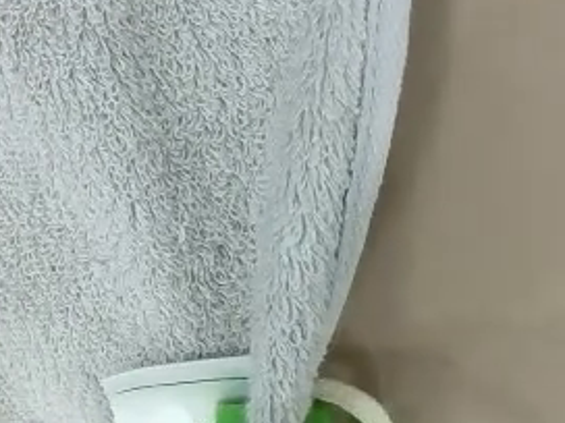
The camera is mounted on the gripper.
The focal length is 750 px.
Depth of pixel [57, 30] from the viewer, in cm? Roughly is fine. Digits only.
13

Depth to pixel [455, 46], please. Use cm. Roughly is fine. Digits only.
13

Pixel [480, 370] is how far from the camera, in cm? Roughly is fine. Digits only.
15

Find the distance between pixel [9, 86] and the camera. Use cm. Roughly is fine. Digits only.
13

